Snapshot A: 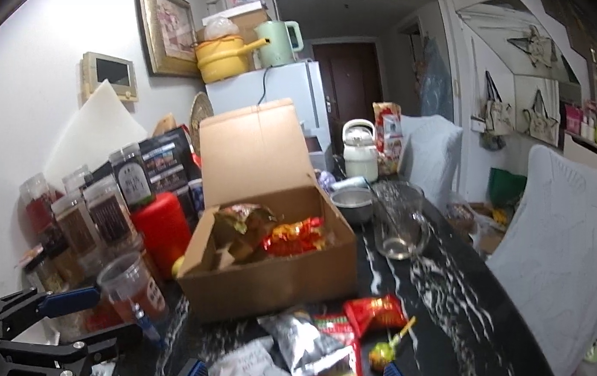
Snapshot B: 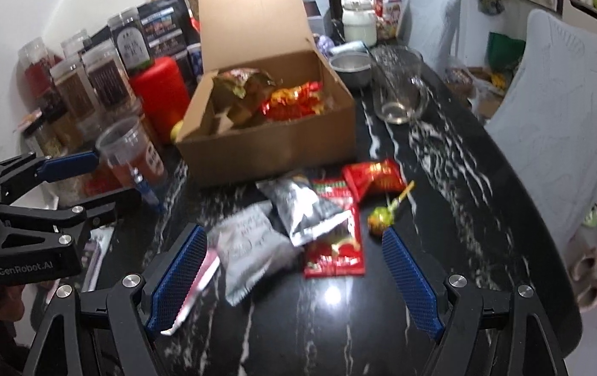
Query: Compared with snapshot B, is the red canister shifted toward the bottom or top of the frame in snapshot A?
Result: Bottom
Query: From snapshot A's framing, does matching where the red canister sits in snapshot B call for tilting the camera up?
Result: No
